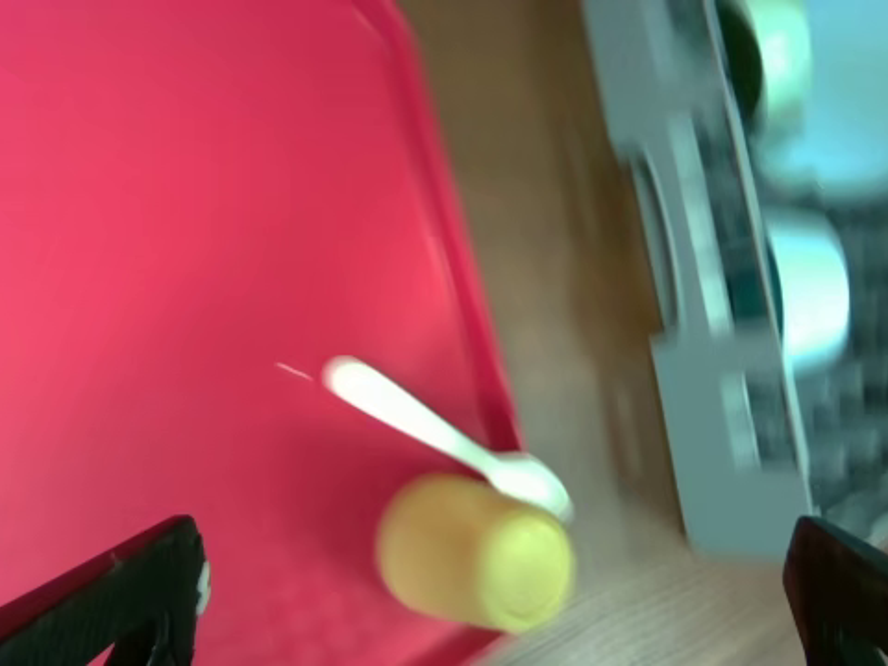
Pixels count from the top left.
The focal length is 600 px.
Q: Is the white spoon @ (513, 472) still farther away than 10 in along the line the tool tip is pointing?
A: no
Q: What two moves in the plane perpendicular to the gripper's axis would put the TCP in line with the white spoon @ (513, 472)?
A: right 0.3 in / down 6.2 in
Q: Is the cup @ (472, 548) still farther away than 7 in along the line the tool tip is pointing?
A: no
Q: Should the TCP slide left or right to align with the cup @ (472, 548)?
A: left
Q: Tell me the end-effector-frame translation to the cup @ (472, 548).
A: left 0.5 in / down 5.3 in / forward 5.1 in
